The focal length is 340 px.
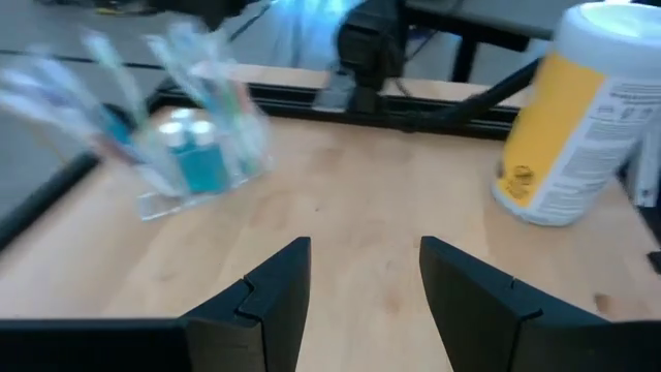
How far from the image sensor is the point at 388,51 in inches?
18.24

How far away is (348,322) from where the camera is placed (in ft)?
1.026

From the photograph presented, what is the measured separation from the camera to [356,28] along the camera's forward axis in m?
0.453

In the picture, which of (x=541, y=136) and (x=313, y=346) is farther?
(x=541, y=136)

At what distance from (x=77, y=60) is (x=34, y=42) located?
27.35 inches

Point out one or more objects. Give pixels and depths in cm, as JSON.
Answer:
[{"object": "station", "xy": [362, 279], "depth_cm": 34.5}]

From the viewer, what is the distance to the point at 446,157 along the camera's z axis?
1.595 ft

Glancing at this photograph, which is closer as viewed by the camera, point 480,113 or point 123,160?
point 123,160

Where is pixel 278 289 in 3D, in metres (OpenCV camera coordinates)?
(-0.011, 0.021, 0.070)

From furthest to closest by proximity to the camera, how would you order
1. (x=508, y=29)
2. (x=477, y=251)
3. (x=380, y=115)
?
(x=508, y=29), (x=380, y=115), (x=477, y=251)

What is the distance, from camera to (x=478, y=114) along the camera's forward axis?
1.624 feet

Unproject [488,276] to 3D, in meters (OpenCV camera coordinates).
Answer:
(0.036, 0.020, 0.076)

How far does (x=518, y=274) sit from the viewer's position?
34.7cm

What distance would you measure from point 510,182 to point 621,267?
139 mm

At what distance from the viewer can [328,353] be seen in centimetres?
29.3

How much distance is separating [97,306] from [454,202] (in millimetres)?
410

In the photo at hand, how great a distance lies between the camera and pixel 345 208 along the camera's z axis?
1.369ft

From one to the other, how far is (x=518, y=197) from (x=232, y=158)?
350mm
